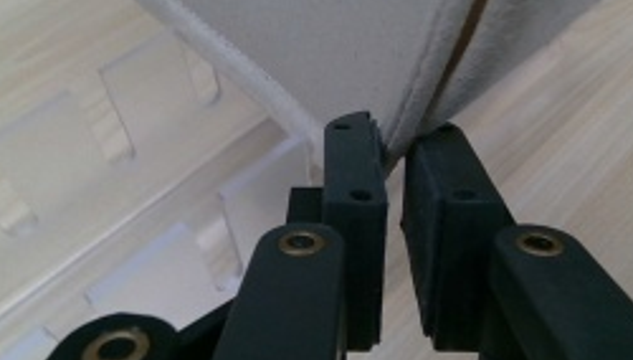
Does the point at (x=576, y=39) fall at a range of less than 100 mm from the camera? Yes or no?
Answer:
No
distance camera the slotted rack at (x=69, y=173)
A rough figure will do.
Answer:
189 mm
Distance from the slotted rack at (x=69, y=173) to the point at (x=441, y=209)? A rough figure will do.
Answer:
147 mm
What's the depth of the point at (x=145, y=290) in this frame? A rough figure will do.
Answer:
145 mm
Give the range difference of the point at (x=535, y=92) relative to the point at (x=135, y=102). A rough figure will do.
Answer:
46 mm
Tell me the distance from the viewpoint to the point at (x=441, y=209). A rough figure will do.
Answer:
82 mm
